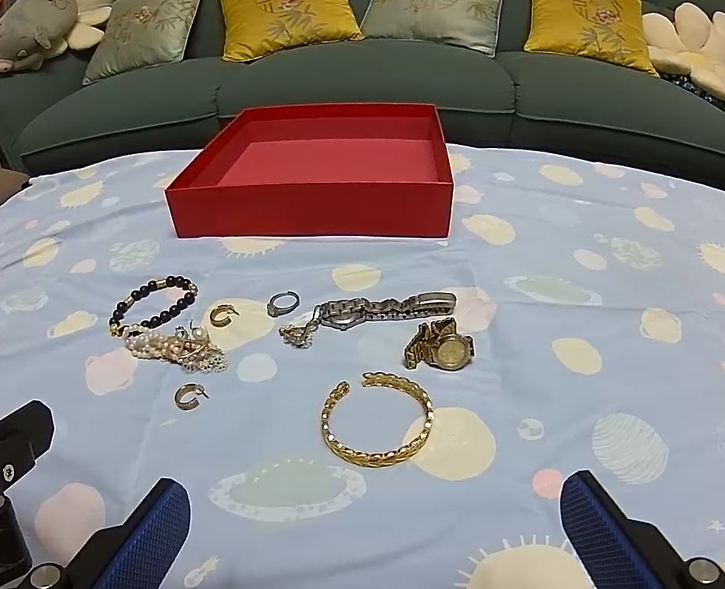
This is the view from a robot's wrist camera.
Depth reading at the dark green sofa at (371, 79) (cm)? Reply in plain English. Seen from the camera, the dark green sofa at (371, 79) lies at a depth of 98.2 cm.
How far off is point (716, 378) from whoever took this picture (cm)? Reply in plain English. From where the picture was taken, point (716, 378) is about 24.1 cm away.
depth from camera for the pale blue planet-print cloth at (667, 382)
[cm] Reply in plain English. The scene depth at the pale blue planet-print cloth at (667, 382) is 24.2 cm.
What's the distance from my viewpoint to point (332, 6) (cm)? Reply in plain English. From the lens, point (332, 6) is about 122.3 cm away.
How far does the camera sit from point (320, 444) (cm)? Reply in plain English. The camera sees point (320, 444) at a depth of 22.4 cm.
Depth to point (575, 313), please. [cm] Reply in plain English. Point (575, 313) appears at a camera distance of 29.5 cm.
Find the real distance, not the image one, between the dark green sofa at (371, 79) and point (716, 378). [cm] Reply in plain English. The segment joining the dark green sofa at (371, 79) and point (716, 378) has a length of 95.2 cm.
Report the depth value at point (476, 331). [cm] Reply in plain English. Point (476, 331) lies at roughly 28.4 cm from the camera.
